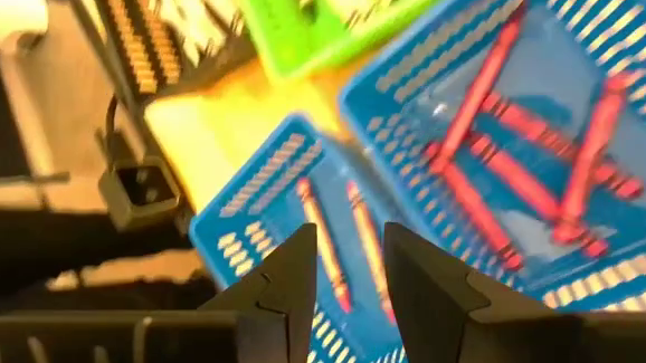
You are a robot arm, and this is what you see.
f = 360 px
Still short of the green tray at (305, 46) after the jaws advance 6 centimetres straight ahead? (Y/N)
Y
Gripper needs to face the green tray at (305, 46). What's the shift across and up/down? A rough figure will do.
left: 2 centimetres and up: 5 centimetres
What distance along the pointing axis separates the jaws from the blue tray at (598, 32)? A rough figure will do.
7 centimetres
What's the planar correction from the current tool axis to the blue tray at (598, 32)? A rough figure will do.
right: 11 centimetres and up: 6 centimetres
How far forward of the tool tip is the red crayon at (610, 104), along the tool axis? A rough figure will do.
6 centimetres
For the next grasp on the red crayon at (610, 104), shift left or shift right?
right
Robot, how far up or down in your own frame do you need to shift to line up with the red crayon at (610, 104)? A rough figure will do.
up: 3 centimetres
